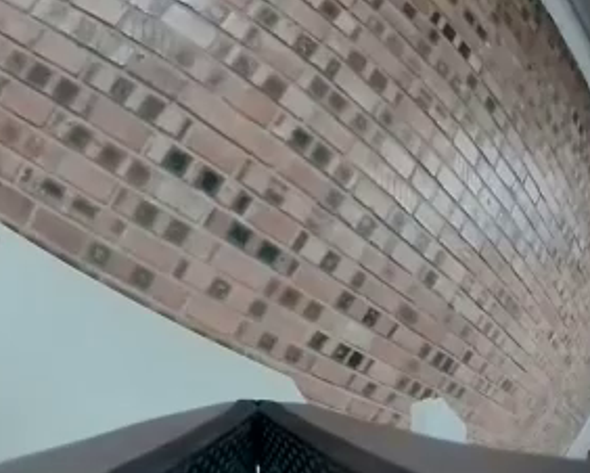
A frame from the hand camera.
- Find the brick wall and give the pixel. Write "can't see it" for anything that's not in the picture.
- <212, 68>
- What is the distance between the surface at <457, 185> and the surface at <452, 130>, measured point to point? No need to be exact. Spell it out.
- Fifteen centimetres.
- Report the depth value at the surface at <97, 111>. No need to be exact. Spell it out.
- Fifty-one centimetres.
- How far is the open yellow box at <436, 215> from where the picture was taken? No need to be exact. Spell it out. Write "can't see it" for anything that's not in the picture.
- can't see it
